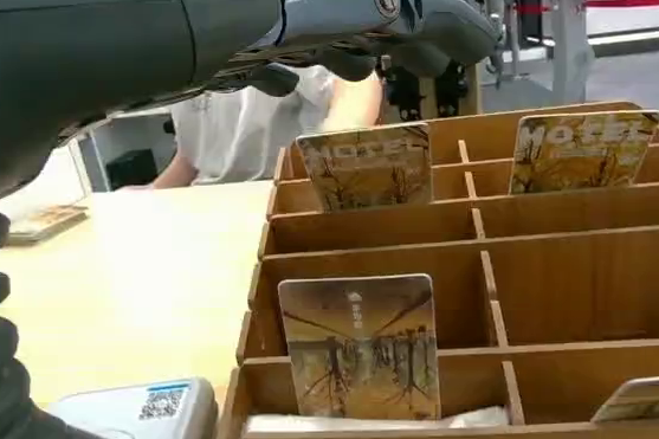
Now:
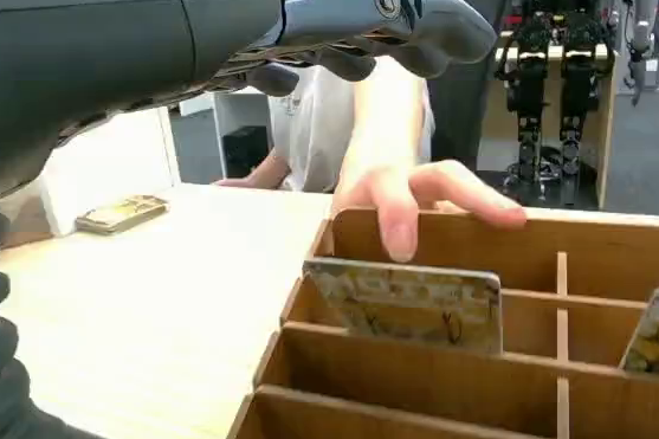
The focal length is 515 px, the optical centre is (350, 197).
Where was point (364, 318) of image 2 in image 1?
[336, 193]
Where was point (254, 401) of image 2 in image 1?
[263, 266]
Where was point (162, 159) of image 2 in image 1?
[73, 169]
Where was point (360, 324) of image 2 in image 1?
[332, 201]
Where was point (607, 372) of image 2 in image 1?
[502, 197]
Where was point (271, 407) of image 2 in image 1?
[282, 263]
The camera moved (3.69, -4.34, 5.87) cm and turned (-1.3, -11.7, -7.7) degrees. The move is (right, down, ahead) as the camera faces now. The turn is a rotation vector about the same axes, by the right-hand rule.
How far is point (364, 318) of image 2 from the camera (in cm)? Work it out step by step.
Same point in image 1: (336, 193)
Lens distortion: small
Without the rotation = (336, 193) rotated by (1.3, 11.7, 7.7) degrees = (443, 186)
Parallax in y = 186 − 318 = -132 px
Pixels from centre = 186 − 197 = -11 px
Depth = (focal length × move down − pixels from centre × move ahead) ÷ parallax = (515 × (-4.34) − (-11) × 5.87) ÷ (-132) = (-2235.1 − (-64.57)) ÷ (-132) = -2170.53 ÷ (-132) = 16.4 cm
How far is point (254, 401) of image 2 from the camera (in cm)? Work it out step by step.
Same point in image 1: (263, 266)
Lens distortion: small
Without the rotation = (263, 266) rotated by (1.3, 11.7, 7.7) degrees = (361, 248)
Parallax in y = 248 − 401 = -153 px
Pixels from centre = 248 − 197 = 51 px
Depth = (focal length × move down − pixels from centre × move ahead) ÷ parallax = (515 × (-4.34) − 51 × 5.87) ÷ (-153) = (-2235.1 − 299.37) ÷ (-153) = -2534.47 ÷ (-153) = 16.6 cm
